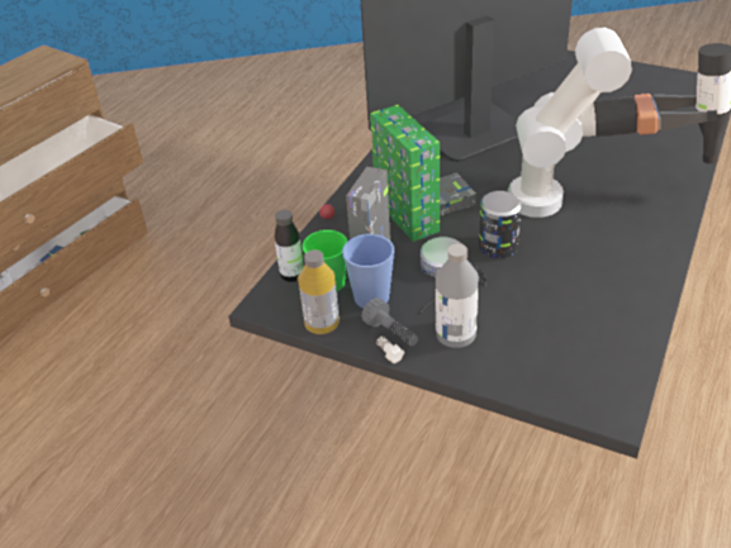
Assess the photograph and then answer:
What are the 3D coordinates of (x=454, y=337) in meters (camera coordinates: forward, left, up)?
(1.370, -0.147, -0.105)

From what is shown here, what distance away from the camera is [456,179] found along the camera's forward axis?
169.5 cm

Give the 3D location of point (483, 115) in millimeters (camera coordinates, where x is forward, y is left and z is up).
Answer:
(1824, -263, 354)

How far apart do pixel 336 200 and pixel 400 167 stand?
230mm

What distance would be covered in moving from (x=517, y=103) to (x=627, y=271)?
63.1cm

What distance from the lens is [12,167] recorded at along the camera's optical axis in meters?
2.505

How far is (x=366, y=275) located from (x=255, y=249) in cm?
147.2

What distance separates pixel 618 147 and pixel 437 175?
0.520 meters

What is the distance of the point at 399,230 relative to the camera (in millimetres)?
1625

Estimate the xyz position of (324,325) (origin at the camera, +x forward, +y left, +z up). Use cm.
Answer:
(141.7, 6.8, -8.8)

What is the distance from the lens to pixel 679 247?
154.1cm

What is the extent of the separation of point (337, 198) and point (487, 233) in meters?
0.357

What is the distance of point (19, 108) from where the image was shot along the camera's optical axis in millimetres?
2384

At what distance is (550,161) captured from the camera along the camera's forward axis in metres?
1.549

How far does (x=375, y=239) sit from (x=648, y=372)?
505mm

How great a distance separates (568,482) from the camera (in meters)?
2.070

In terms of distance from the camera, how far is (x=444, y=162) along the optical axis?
5.884ft

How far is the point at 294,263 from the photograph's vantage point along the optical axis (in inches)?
59.23
